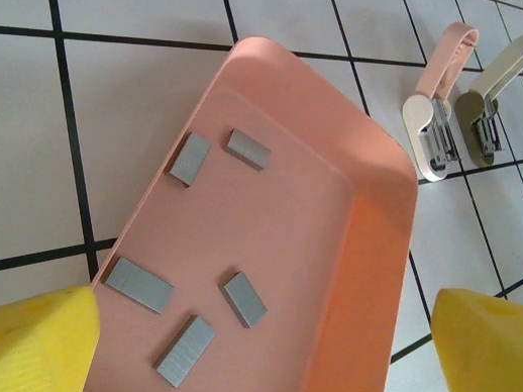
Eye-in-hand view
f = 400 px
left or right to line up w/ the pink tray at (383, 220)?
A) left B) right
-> B) right
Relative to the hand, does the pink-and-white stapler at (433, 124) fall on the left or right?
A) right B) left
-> A) right
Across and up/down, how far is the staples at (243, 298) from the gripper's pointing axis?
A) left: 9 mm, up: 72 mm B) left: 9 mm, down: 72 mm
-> B) left: 9 mm, down: 72 mm
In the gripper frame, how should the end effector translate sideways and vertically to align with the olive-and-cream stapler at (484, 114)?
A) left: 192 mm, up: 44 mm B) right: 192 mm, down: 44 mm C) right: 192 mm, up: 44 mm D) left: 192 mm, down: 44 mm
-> B) right: 192 mm, down: 44 mm
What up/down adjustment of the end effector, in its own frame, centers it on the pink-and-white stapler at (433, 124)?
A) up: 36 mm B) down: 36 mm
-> B) down: 36 mm
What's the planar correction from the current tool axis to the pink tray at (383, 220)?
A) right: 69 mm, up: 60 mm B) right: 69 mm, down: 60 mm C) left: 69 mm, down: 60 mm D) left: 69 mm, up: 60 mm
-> B) right: 69 mm, down: 60 mm
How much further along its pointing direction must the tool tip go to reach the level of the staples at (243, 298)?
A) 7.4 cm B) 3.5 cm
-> A) 7.4 cm
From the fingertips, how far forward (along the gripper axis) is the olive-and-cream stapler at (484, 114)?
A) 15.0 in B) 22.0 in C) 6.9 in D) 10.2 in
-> D) 10.2 in
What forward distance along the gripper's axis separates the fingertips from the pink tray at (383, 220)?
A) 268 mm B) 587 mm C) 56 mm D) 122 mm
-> D) 122 mm
